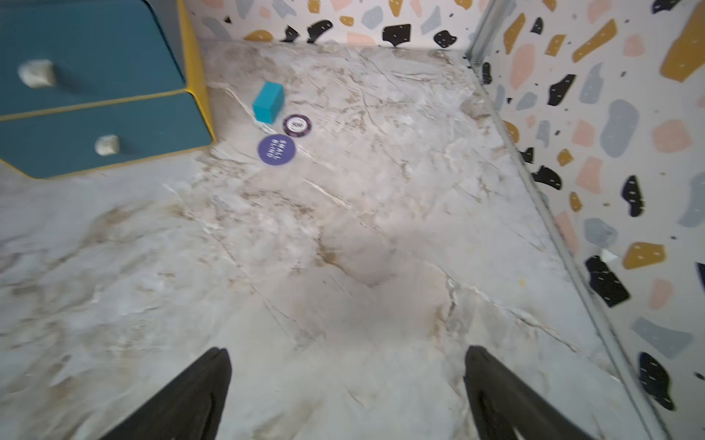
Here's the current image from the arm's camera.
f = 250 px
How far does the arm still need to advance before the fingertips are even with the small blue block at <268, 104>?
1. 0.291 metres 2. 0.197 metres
1
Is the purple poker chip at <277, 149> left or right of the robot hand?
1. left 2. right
1
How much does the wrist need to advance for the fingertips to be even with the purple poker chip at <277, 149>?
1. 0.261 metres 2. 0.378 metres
1
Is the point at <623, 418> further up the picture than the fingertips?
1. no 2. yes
1
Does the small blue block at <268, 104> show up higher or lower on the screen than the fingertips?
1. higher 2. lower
1
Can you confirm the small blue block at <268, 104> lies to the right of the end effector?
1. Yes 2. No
2
